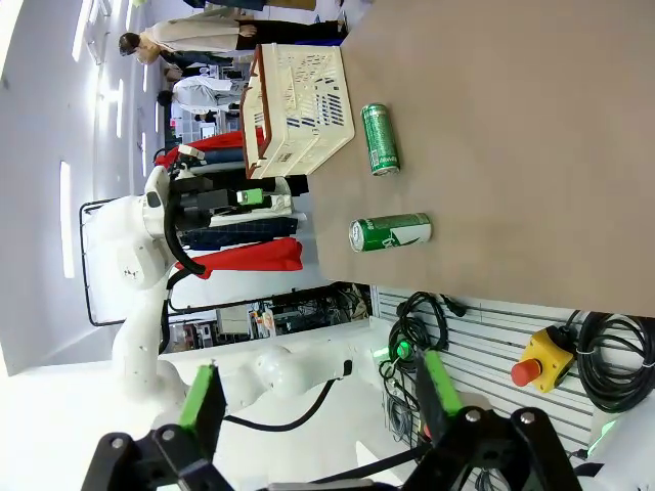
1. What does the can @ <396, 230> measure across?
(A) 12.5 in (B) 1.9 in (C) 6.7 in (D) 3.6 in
(B)
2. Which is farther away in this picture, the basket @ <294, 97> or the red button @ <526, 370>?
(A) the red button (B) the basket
(B)
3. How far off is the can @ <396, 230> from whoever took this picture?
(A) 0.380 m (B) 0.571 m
(B)
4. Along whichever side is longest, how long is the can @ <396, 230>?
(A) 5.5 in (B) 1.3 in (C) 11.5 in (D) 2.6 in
(A)
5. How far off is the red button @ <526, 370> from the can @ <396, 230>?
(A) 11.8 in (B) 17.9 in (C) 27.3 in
(A)
